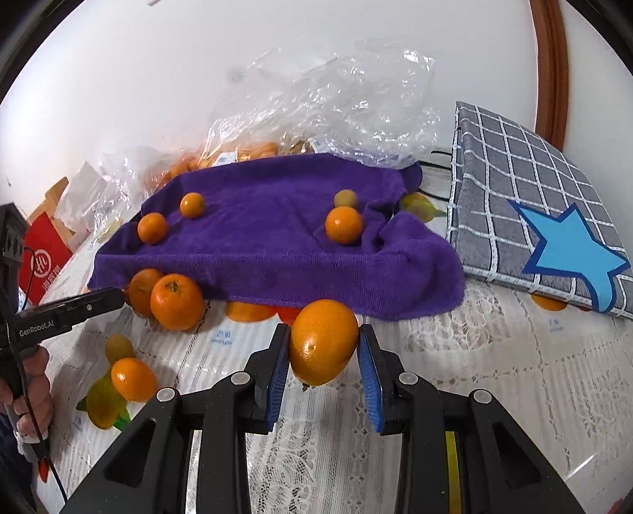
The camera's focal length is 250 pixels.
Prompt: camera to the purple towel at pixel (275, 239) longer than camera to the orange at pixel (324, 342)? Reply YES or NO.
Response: YES.

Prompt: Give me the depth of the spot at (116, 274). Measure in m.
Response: 0.209 m.

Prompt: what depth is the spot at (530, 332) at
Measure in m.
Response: 0.120 m.

